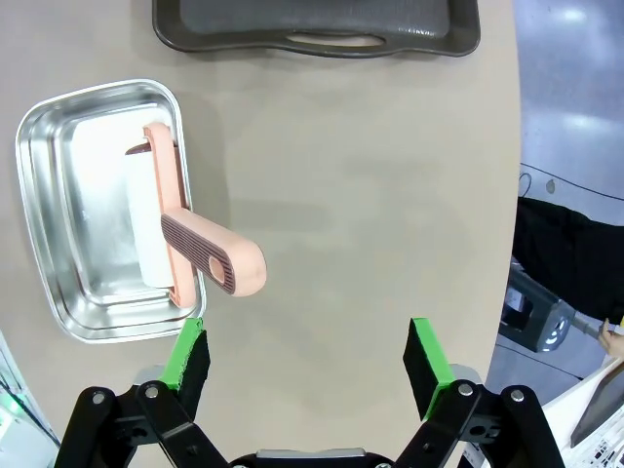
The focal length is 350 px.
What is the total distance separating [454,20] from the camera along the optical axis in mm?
278

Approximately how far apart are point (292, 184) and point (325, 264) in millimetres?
82

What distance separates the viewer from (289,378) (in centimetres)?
35.9

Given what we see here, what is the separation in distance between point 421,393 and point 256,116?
240mm

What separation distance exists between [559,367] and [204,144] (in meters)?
2.621

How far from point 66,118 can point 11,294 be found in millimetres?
182

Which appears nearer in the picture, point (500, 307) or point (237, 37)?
point (237, 37)

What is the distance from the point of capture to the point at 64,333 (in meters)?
0.278

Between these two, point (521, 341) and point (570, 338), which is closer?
point (521, 341)

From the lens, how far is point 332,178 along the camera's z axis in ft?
1.009

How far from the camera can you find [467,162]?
1.118ft

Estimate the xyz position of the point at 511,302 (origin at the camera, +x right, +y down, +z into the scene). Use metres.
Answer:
(0.889, 0.276, 1.400)

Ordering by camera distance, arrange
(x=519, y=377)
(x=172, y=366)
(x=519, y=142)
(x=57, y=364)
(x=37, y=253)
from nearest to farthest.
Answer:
1. (x=172, y=366)
2. (x=37, y=253)
3. (x=57, y=364)
4. (x=519, y=142)
5. (x=519, y=377)

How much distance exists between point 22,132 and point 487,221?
44.6cm

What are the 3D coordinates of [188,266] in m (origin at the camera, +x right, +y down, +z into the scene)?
(-0.088, 0.018, 0.239)

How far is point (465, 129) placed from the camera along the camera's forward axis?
32.9cm

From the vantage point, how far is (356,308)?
1.161 ft

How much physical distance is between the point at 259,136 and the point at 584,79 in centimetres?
200.4

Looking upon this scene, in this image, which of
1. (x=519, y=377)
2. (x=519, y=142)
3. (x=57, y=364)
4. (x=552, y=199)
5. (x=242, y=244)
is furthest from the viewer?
(x=519, y=377)

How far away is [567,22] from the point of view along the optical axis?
1.252 meters

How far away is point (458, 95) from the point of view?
31.6 centimetres

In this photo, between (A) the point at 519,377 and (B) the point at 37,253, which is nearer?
(B) the point at 37,253

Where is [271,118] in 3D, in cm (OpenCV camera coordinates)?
(-3.4, -10.1, 27.8)
